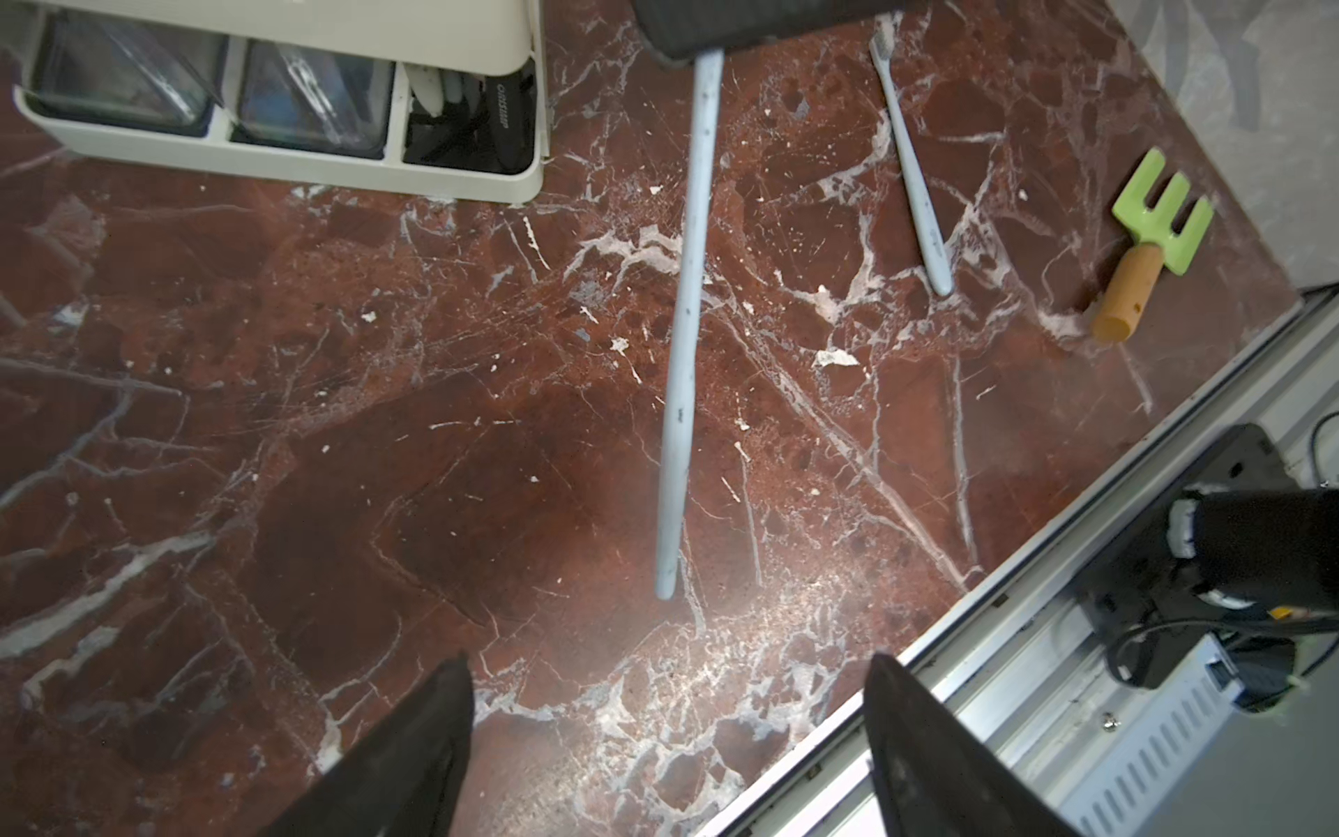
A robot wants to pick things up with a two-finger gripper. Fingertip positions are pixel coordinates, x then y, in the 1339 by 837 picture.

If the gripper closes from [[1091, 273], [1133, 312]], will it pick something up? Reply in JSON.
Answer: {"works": true}

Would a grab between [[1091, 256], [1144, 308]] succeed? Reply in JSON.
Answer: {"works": true}

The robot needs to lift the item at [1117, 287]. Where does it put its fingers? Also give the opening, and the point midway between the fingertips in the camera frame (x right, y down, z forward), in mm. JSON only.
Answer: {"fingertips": [[1082, 263], [1144, 319]], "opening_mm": 60, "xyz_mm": [319, -83, 334]}

